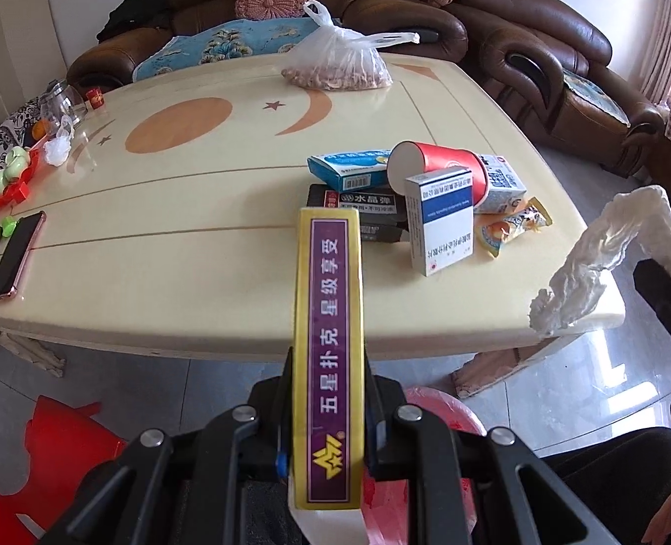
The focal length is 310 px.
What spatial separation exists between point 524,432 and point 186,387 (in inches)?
33.50

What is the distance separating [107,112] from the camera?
20.97 inches

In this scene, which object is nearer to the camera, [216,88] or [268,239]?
[268,239]

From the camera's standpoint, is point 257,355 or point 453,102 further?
point 453,102

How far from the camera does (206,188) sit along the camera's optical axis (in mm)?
336

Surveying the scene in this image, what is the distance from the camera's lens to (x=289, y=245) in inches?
11.37

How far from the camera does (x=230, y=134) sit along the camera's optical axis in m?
0.41

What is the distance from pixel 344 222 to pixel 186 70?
0.87m

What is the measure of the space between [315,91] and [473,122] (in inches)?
11.46

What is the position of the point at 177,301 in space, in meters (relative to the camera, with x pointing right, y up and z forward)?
(-0.144, -0.026, 0.252)

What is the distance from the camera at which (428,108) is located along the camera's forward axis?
1.542 ft

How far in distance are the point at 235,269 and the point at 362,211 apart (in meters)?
0.13

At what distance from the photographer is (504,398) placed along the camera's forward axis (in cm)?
62.9

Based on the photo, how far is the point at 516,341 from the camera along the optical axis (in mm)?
257

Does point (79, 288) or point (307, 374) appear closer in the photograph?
point (307, 374)

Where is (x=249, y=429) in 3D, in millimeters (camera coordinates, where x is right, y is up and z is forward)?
(-22, -41, 70)

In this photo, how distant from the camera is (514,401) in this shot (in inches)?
24.57

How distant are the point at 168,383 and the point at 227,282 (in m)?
0.56

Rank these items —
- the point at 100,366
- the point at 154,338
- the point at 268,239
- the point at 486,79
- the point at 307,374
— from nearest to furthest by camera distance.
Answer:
1. the point at 307,374
2. the point at 154,338
3. the point at 268,239
4. the point at 100,366
5. the point at 486,79

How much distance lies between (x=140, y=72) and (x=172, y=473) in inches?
59.94

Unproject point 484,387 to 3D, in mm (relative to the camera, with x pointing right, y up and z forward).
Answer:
(306, -231, 539)

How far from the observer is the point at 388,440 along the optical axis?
7.1cm

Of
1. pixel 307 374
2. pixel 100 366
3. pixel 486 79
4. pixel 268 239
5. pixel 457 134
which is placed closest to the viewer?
pixel 307 374
